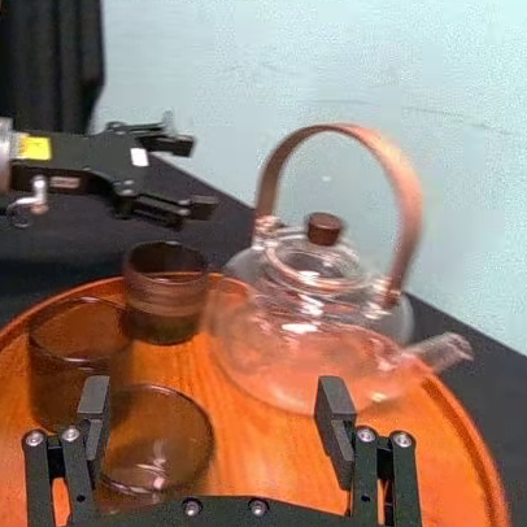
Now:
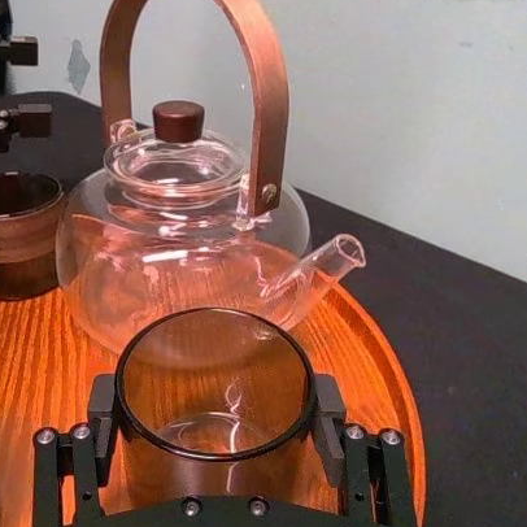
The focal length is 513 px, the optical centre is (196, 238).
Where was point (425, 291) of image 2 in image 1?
[483, 374]
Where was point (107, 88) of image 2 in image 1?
[262, 193]
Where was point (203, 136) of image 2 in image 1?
[340, 242]
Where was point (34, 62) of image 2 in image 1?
[187, 155]
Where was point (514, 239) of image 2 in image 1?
out of view
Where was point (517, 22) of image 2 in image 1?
out of view
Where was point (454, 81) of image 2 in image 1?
[518, 209]
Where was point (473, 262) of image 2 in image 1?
[521, 354]
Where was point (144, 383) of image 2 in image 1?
hidden
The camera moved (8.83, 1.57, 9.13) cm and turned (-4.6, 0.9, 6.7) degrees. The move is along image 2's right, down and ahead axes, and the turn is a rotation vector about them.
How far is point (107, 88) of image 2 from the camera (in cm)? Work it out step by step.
In image 1: (262, 193)
Lens distortion: small
Corrected for the turn = (262, 193) rotated by (4.6, -0.9, -6.7) degrees = (246, 144)
Shift in x = 246 - 107 = 139 px
Pixels from centre = 246 - 196 = 50 px
Depth = (focal length * move right - pixels from centre * move ahead) / shift = (513 * 8.83 - 50 * 9.13) / 139 = (4529.79 - 456.5) / 139 = 4073.29 / 139 = 29.3 cm
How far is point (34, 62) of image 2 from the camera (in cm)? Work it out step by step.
In image 1: (187, 155)
Lens distortion: small
Corrected for the turn = (187, 155) rotated by (4.6, -0.9, -6.7) degrees = (167, 114)
Shift in x = 167 - 34 = 133 px
Pixels from centre = 167 - 196 = -29 px
Depth = (focal length * move right - pixels from centre * move ahead) / shift = (513 * 8.83 - (-29) * 9.13) / 133 = (4529.79 - (-264.77)) / 133 = 4794.56 / 133 = 36.0 cm
